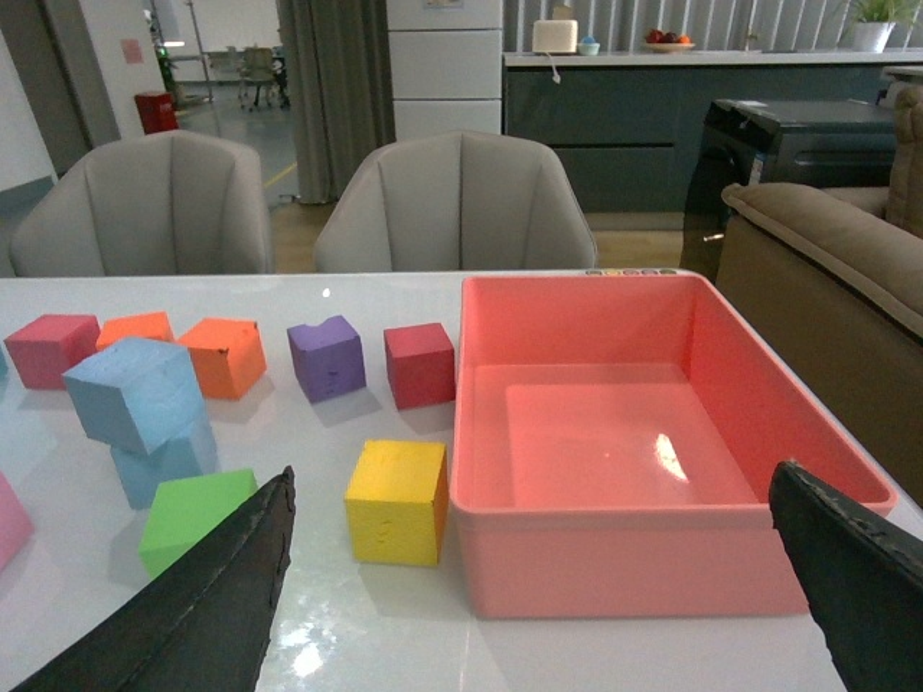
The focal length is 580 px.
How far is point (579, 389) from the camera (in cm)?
59.4
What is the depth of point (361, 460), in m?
0.409
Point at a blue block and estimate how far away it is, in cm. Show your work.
Pixel: (136, 395)
Edges: (113, 344), (162, 443)
Size in the image = sqrt((162 - 113)**2 + (443 - 344)**2) = 110 px
Actual size ~ 8.4 cm
Depth = focal length * actual size / size in the image = 580 * 8.4 / 110 = 44.3 cm
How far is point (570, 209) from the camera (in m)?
1.021
